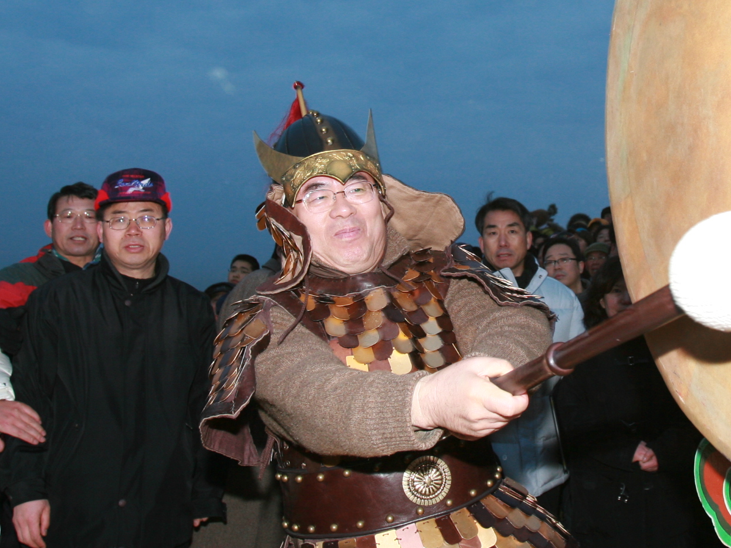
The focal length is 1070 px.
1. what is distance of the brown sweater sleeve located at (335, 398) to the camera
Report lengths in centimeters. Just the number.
175.1
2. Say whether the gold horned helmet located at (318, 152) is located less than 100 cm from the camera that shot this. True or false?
false
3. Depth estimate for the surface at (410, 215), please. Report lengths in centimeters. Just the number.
233.8
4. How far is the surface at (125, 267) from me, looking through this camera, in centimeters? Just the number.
283.5
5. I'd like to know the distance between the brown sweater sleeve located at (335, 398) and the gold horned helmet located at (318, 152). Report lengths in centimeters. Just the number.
56.1
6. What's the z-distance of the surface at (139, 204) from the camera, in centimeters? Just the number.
287.9
